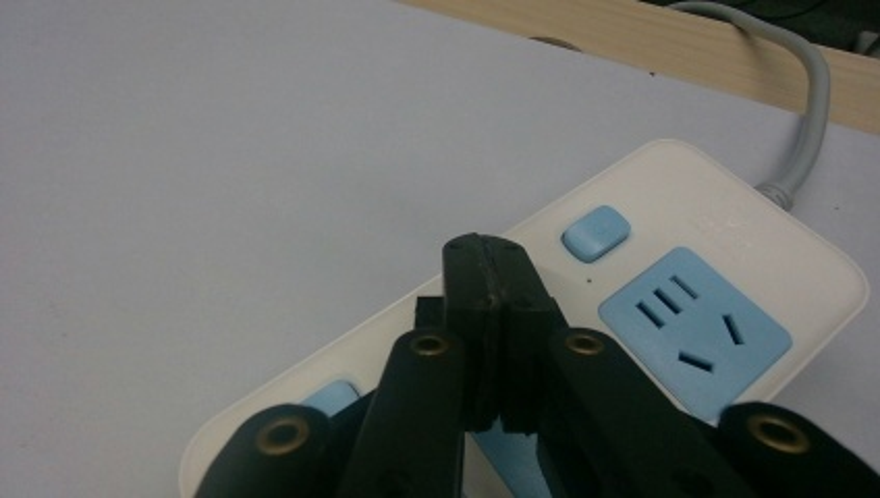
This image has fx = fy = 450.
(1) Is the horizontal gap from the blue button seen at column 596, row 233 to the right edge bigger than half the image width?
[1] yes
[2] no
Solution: [2] no
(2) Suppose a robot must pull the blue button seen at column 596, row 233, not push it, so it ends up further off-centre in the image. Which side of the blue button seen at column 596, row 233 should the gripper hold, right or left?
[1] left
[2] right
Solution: [2] right
